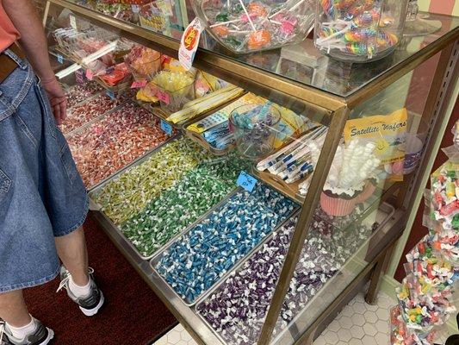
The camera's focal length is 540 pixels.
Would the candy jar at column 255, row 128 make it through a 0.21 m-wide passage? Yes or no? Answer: Yes.
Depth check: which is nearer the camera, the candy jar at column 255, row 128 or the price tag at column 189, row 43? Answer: price tag
